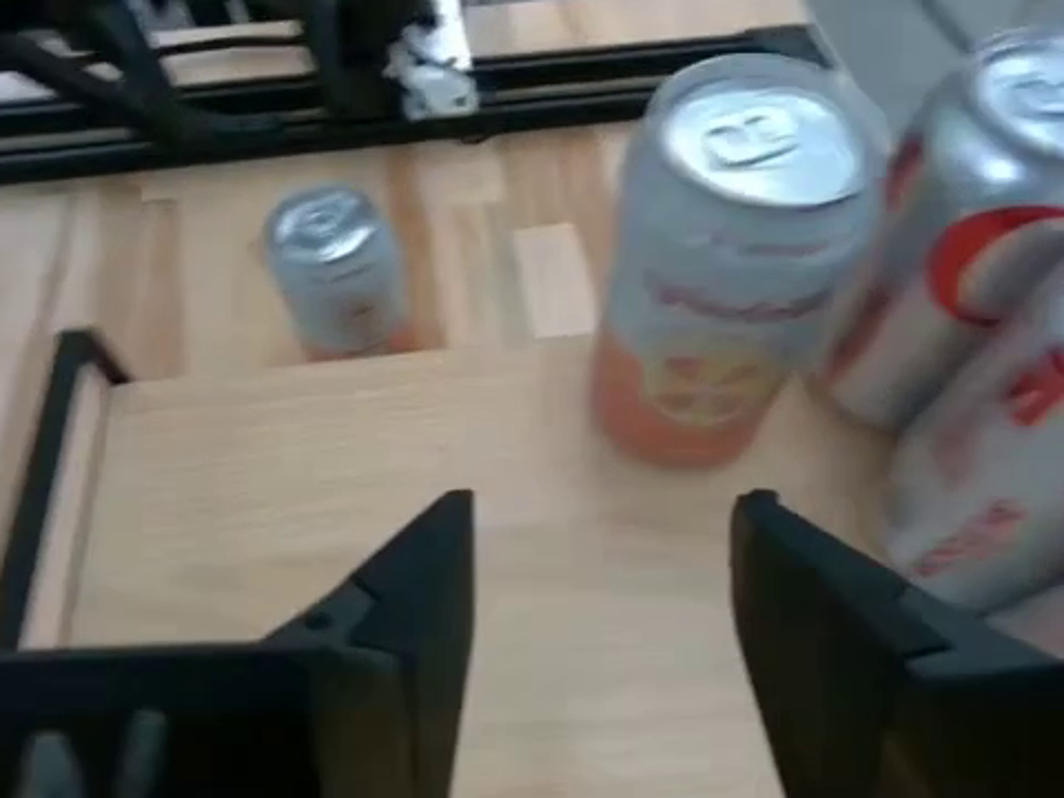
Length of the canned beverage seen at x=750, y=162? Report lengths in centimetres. Around 12.6 cm, longest side.
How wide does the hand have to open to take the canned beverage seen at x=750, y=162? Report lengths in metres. Looks like 0.053 m.
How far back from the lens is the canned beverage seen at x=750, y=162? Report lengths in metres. 0.164 m or so.
